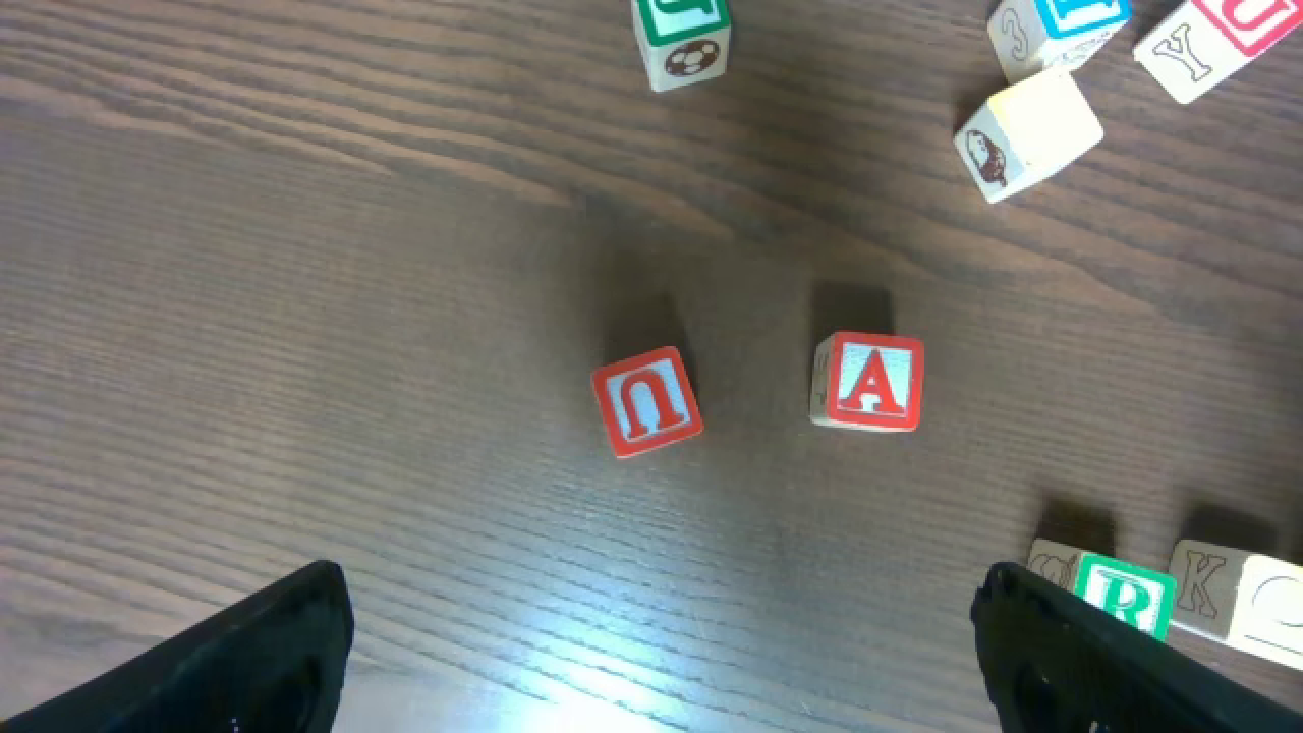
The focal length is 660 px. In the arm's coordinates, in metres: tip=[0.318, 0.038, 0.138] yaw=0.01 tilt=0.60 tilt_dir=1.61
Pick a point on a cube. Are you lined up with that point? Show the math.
Cube: pixel (1033, 129)
Going straight down, the gripper lands at: (661, 518)
Offset right in the picture ≈ 0.124 m
Offset up in the picture ≈ 0.133 m
Picture right, in the arm's axes = (cos(yaw), sin(yaw)) = (cos(0.01), sin(0.01)) = (1.000, 0.010)
Picture up, in the arm's axes = (-sin(yaw), cos(yaw)) = (-0.010, 1.000)
Move = offset right × picture right + offset up × picture up = 0.124 × (1.000, 0.010) + 0.133 × (-0.010, 1.000) = (0.123, 0.134) m
Target = tip + move = (0.318, 0.038) + (0.123, 0.134) = (0.441, 0.172) m
Distance to move = √(0.123² + 0.134²) = 0.182 m
Lined up (within 0.02 m)? 0.182 ≥ 0.02, so no
